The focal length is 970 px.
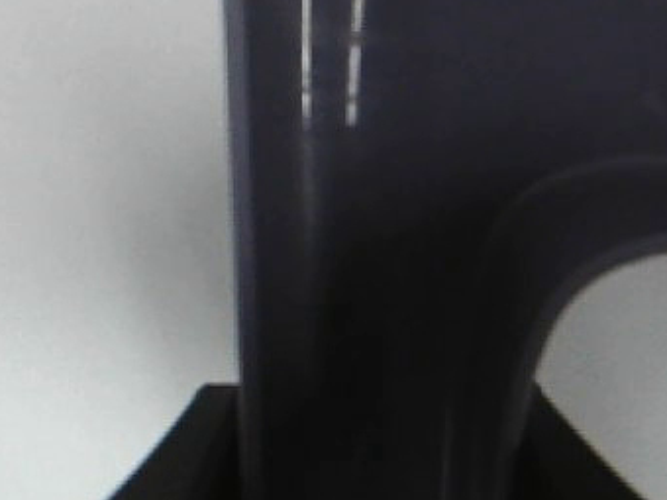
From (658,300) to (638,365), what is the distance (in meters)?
0.01

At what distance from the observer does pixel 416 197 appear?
11.5 centimetres

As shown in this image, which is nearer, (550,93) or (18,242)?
(550,93)

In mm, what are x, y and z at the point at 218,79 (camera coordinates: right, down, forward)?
(-16, -24, 136)

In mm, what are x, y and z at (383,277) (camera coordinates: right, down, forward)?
(6, 3, 118)

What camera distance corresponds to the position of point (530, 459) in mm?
98

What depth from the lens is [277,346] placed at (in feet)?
0.40

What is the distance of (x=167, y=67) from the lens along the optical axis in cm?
13.6

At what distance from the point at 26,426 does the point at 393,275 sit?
7.5 cm

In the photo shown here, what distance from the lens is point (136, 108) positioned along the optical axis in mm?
139

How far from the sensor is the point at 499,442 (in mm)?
108

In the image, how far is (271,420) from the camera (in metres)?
0.12

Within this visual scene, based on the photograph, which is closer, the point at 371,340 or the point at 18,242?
the point at 371,340

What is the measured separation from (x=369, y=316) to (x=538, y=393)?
2.2cm

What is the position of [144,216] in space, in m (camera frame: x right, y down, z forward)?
(-0.028, -0.005, 0.145)

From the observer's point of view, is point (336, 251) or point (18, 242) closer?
point (336, 251)

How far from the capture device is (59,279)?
0.492ft

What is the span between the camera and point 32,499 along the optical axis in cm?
16.6

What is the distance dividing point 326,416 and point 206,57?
52mm

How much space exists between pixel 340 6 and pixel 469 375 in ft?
0.16

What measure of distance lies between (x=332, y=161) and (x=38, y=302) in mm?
62
